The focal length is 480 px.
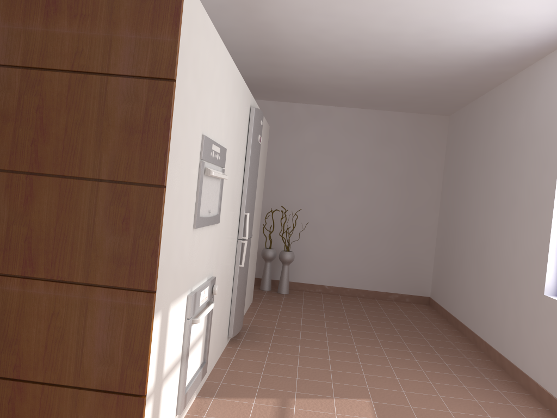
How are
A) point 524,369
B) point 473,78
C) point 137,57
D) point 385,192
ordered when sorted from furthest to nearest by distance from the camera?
point 385,192
point 473,78
point 524,369
point 137,57

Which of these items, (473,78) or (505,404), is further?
(473,78)

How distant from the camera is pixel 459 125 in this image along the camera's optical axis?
5.85 meters

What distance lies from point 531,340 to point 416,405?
113cm

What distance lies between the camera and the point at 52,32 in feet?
6.02

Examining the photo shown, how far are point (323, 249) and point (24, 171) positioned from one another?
4.94 meters

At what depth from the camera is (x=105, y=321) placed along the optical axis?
72.3 inches

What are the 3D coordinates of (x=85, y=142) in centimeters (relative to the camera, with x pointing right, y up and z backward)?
(-73, 25, -183)

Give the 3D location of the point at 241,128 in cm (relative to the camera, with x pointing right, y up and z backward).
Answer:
(-27, 58, -350)

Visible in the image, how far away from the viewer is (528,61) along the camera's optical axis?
3.88 metres

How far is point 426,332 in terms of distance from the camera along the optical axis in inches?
191

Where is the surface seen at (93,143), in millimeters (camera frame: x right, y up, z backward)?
(-701, 247, -1830)

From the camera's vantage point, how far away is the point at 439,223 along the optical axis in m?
6.28

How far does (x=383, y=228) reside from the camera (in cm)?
642

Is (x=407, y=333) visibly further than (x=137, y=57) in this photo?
Yes

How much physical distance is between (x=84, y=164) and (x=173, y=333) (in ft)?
2.76

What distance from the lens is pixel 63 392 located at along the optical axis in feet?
6.08

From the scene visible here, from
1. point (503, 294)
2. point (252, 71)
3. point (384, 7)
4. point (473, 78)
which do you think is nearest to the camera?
point (384, 7)

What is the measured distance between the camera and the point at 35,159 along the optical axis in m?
1.84

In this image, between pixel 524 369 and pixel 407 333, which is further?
pixel 407 333

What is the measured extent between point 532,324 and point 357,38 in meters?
2.50

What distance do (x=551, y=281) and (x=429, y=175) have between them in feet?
10.3

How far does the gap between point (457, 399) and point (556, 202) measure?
5.00ft
